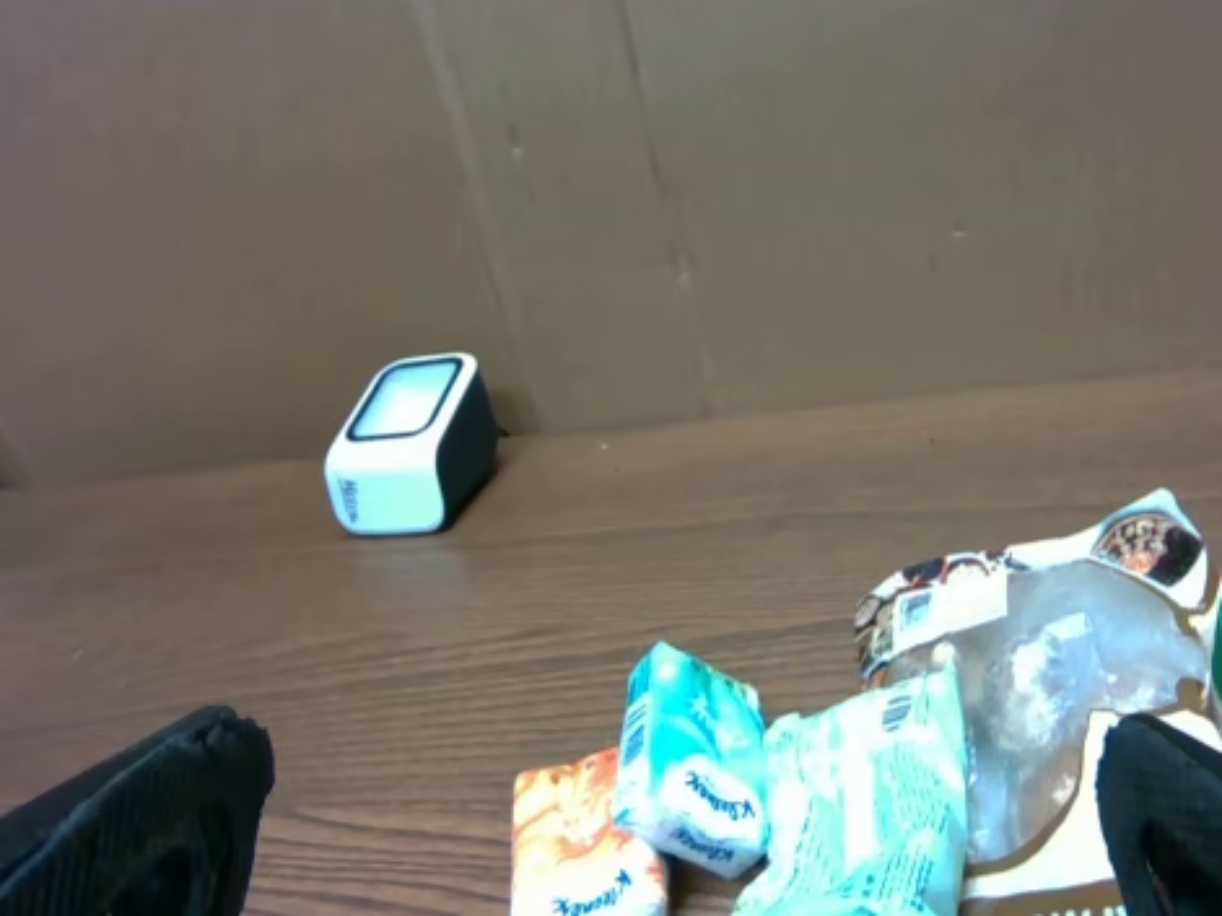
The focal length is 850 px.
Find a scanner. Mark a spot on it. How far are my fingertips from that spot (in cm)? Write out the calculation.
Where the fingertips would meet: at (696, 754), depth ≈ 9.5 cm
Scanner: at (416, 447), depth ≈ 56.3 cm
Forward = object depth - fingertip depth = 56.3 - 9.5 = 46.8 cm
Right of the fingertips ≈ -18.9 cm
Down from the fingertips ≈ -3.3 cm
Straight-line distance = √(forward² + right² + down²) = √(46.8² + (-18.9)² + (-3.3)²) = 50.6 cm
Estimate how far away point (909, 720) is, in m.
0.279
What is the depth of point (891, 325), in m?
0.604
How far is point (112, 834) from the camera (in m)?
0.069
